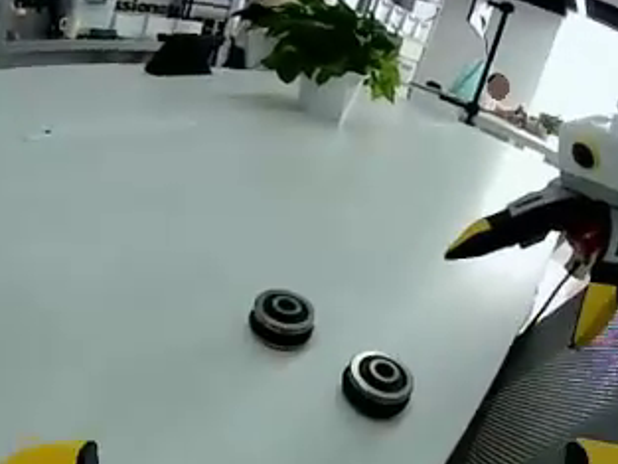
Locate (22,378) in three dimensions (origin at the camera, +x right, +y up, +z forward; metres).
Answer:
(-0.162, -0.077, 0.182)

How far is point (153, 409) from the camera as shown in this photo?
0.645 feet

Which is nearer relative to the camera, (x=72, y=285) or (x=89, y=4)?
(x=72, y=285)

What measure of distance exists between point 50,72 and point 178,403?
3.261ft

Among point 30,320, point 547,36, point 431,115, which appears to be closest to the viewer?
point 30,320

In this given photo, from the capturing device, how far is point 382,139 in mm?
935

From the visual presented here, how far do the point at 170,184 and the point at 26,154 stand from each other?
199 mm

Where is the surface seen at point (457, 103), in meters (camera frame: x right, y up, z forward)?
(0.793, 0.713, 2.101)

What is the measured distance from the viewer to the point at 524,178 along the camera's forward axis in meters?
1.109

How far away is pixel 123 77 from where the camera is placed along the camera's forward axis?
0.900 metres

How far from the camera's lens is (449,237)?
0.514m

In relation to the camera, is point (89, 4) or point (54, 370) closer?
point (54, 370)

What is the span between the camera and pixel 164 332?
24.9cm

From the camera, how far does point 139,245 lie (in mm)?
324

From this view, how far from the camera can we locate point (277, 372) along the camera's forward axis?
0.808 feet

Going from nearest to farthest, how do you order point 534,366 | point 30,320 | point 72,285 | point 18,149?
point 30,320 < point 72,285 < point 534,366 < point 18,149

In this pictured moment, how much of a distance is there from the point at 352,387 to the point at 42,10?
2847 millimetres

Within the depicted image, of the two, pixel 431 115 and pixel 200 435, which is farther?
pixel 431 115

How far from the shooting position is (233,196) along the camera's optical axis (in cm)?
45.3

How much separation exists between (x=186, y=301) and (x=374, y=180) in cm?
42.5

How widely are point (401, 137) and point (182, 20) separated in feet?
7.220

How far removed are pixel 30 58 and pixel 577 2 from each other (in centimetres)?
582.6

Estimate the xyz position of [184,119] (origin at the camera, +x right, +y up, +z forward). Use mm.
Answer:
(-216, 194, 679)
